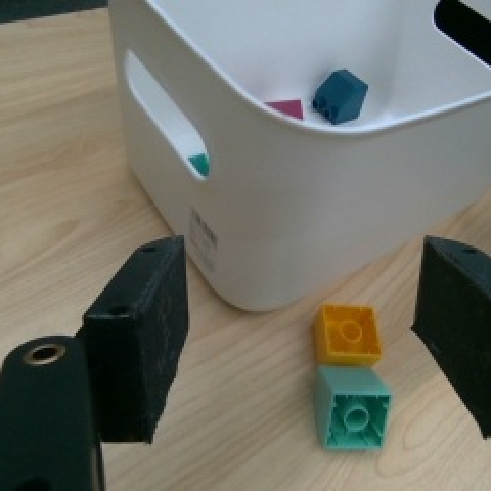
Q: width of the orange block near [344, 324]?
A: 0.035 m.
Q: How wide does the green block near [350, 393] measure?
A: 0.037 m.
